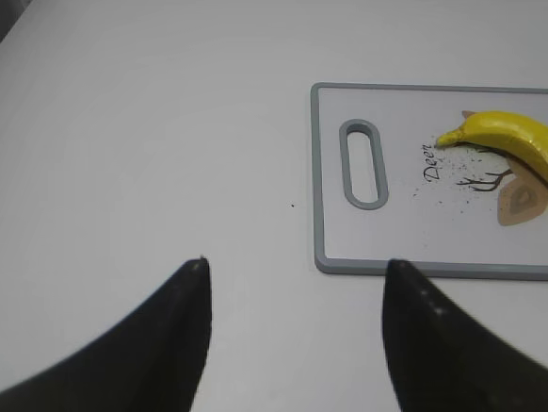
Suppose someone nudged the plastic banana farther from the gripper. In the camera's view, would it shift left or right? right
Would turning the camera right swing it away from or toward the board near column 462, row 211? toward
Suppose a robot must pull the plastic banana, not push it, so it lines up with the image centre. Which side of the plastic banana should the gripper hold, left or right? left
